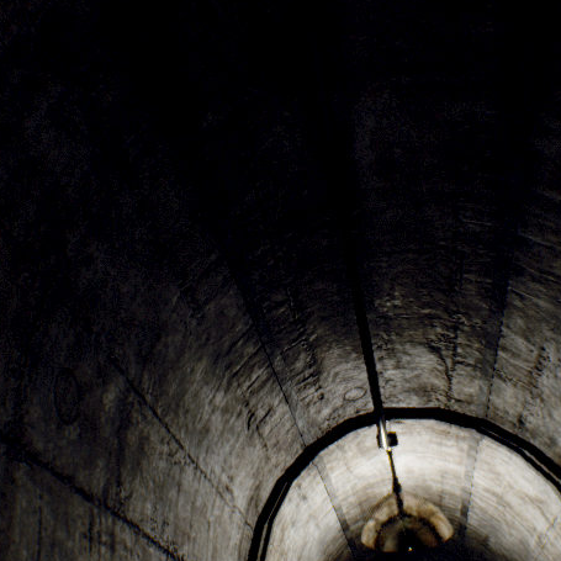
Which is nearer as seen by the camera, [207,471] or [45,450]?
[45,450]

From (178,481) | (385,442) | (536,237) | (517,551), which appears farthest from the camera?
(517,551)

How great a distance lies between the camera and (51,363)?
0.94 meters

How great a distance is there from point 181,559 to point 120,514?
43 centimetres

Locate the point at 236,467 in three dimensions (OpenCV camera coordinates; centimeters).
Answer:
(-18, 80, 168)

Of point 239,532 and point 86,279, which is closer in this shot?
point 86,279

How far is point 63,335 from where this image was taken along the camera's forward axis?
0.95m

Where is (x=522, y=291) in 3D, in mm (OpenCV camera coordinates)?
(817, 39, 1296)

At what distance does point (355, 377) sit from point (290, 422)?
37 cm

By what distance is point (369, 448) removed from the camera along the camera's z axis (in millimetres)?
2285

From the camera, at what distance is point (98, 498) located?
41.3 inches

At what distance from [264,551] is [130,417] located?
1248mm

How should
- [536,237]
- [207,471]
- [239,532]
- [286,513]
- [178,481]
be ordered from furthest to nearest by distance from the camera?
[286,513] > [239,532] > [207,471] > [178,481] > [536,237]

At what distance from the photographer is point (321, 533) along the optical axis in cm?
267

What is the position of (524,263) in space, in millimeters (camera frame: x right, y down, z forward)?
(781, -53, 1225)

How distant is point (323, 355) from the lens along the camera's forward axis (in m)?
1.66

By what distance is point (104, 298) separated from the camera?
1037mm

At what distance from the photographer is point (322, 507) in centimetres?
250

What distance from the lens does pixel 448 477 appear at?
2.46 metres

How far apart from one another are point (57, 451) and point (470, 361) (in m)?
1.49

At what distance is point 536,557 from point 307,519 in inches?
57.2

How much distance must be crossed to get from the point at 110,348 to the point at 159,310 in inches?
6.6
